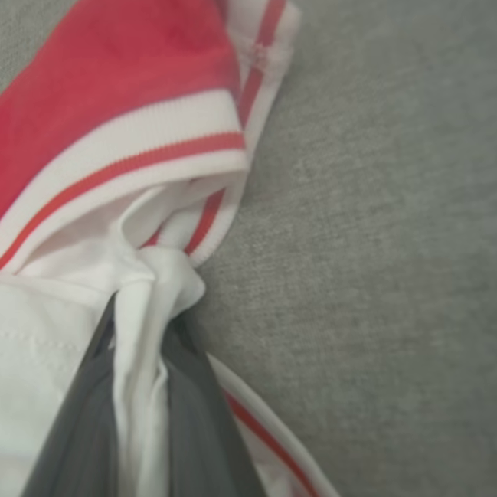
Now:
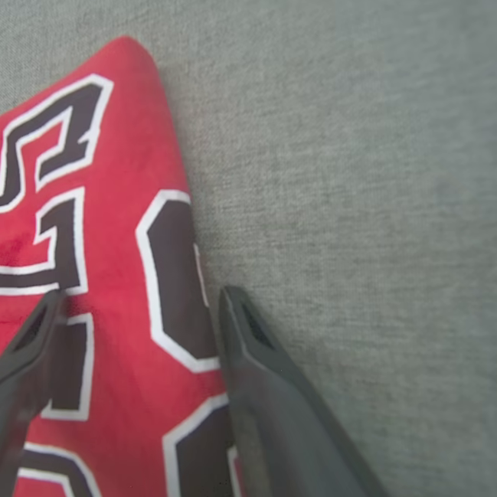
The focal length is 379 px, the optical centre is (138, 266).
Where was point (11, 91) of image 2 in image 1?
out of view
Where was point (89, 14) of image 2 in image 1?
out of view
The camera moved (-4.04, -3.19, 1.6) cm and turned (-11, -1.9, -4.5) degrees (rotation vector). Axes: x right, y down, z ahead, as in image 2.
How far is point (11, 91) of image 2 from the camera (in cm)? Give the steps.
Match in image 1: out of view, so can't triangulate
Estimated depth: about 14.5 cm
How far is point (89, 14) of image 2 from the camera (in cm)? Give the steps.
Match in image 1: out of view, so can't triangulate
Estimated depth: about 12.8 cm
